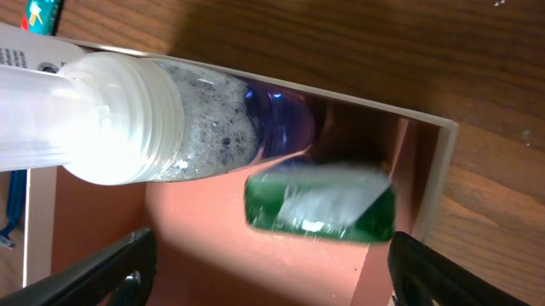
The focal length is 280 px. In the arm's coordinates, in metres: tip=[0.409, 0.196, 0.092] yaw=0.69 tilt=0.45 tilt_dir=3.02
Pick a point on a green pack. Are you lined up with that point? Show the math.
Green pack: at (319, 204)
Spot straight below the gripper: (280, 238)
Offset right in the image ≈ 0.014 m
Offset up in the image ≈ 0.016 m
Image right, in the arm's axes = (cos(yaw), sin(yaw)) = (cos(0.69), sin(0.69)) = (0.771, 0.637)
Image up, in the arm's axes = (-sin(yaw), cos(yaw)) = (-0.637, 0.771)
Move = offset right * image right + offset up * image up = 0.014 * (0.771, 0.637) + 0.016 * (-0.637, 0.771) = (0.001, 0.021) m
New position = tip + move = (0.409, 0.196) + (0.001, 0.021) = (0.410, 0.217) m
Distance to move = sqrt(0.001^2 + 0.021^2) = 0.021 m
Lined up (within 0.02 m)? 0.021 >= 0.02, so no
